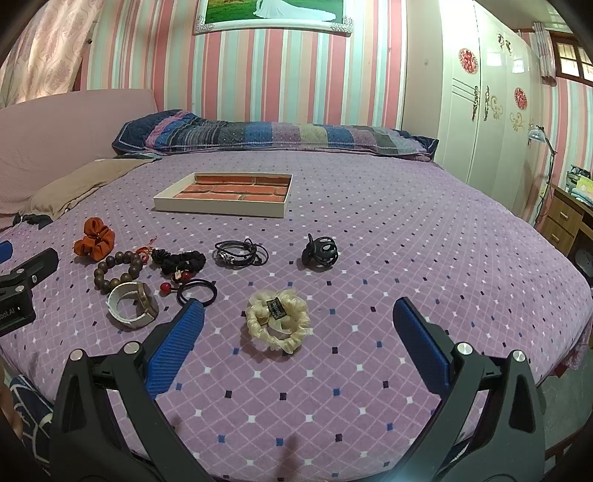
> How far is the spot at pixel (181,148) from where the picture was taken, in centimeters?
Estimated at 120.8 centimeters.
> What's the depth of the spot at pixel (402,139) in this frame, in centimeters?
Approximately 145.9 centimeters.
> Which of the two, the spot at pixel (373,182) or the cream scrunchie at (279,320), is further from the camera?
That's the spot at pixel (373,182).
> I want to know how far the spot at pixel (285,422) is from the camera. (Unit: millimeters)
It's about 163 millimeters away.
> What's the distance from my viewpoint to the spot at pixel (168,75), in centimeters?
It's 145.7 centimeters away.
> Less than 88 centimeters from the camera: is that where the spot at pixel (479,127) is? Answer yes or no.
no
